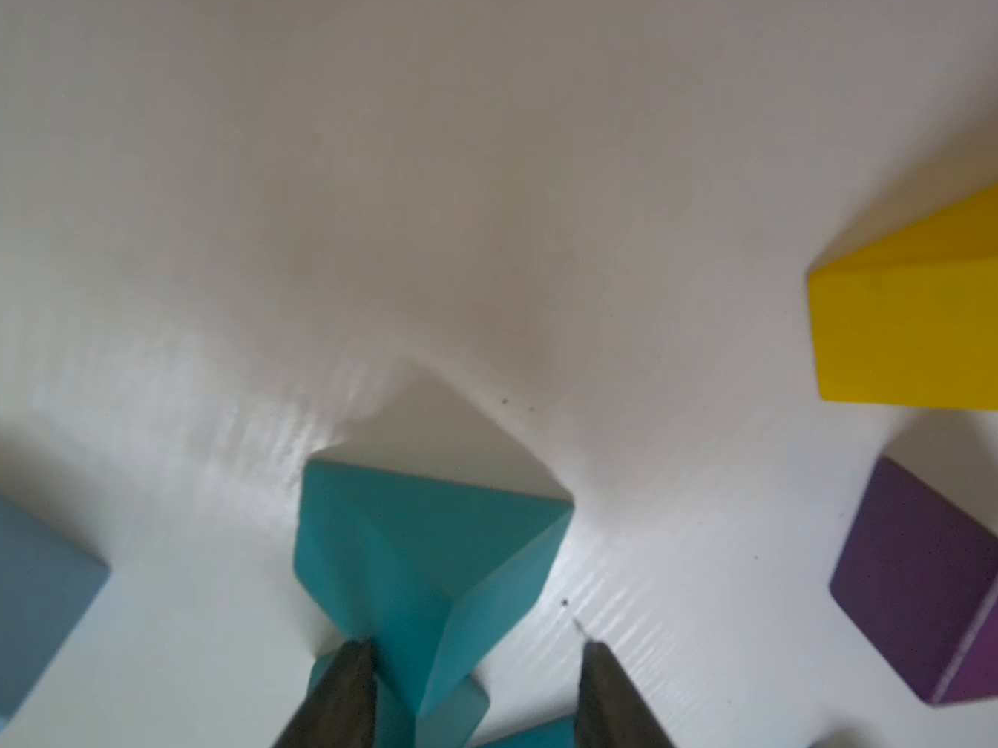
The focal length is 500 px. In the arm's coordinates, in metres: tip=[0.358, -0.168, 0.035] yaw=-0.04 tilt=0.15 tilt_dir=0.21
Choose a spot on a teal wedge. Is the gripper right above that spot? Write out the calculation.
Teal wedge: at (419, 545)
Where the gripper would land: (476, 667)
Gap right in the image ≈ -0.009 m
Gap up in the image ≈ 0.025 m
Image right, in the arm's axes = (cos(yaw), sin(yaw)) = (cos(-0.04), sin(-0.04)) = (0.999, -0.040)
Image up, in the arm's axes = (-sin(yaw), cos(yaw)) = (0.040, 0.999)
Move = gap right × image right + gap up × image up = -0.009 × (0.999, -0.040) + 0.025 × (0.040, 0.999) = (-0.008, 0.025) m
Goal = tip + move = (0.358, -0.168) + (-0.008, 0.025) = (0.350, -0.143) m
Length of the move = √((-0.008)² + 0.025²) = 0.026 m
Lined up (within 0.02 m)? 0.026 ≥ 0.02, so no
